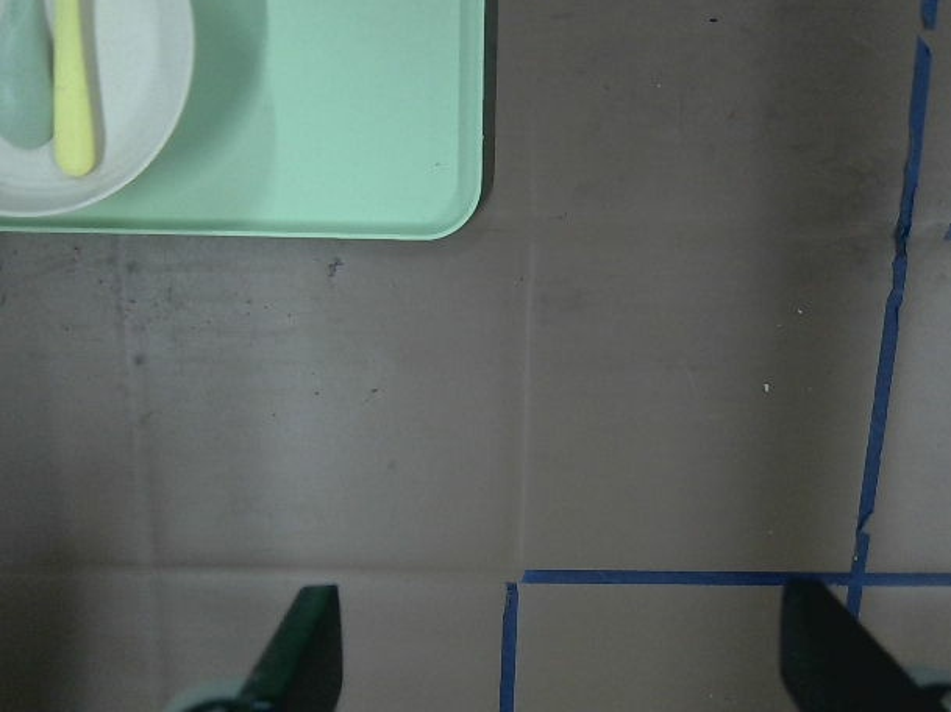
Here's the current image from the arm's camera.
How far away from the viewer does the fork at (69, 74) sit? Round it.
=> The camera is 42 centimeters from the fork at (69, 74).
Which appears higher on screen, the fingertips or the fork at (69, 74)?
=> The fork at (69, 74) is higher in the photo.
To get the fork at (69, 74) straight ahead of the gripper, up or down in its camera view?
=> That's a move up.
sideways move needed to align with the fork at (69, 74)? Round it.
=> Should be 26 centimeters to the left.
